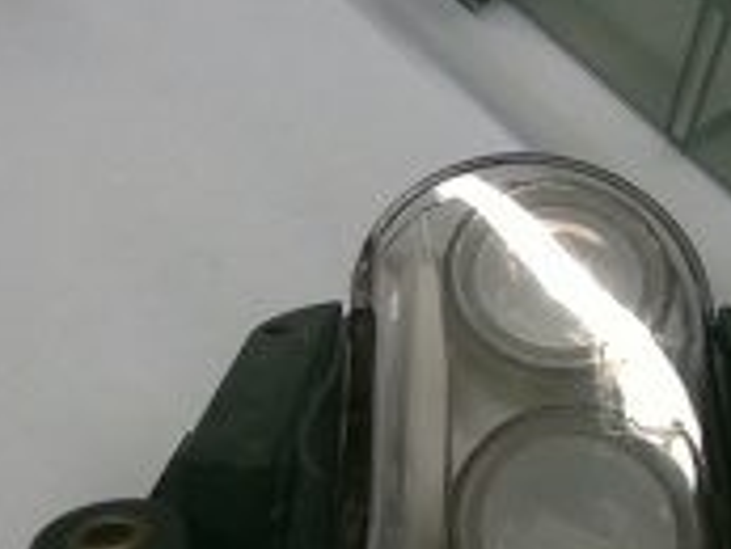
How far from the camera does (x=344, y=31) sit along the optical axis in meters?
0.176

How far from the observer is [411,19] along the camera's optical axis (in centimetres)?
17.8

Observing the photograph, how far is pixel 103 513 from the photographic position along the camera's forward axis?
0.227 ft

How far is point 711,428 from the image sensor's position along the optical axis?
78 millimetres

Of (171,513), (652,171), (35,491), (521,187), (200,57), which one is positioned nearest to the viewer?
(171,513)

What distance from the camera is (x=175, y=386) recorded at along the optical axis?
0.438 ft

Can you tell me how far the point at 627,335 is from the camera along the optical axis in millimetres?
83

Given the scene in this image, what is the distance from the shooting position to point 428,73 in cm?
16.9

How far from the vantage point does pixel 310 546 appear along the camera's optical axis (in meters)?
0.076

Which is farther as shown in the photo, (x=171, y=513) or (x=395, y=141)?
(x=395, y=141)

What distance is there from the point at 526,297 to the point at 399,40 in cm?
10.0

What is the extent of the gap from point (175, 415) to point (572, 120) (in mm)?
84

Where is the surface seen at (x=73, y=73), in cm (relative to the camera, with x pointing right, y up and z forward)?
(-5.1, 3.6, 17.2)

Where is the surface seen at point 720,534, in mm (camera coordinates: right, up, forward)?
(29, -22, 73)

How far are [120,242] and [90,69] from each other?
41 mm

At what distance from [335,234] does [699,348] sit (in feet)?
0.248

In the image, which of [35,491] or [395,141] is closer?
[35,491]
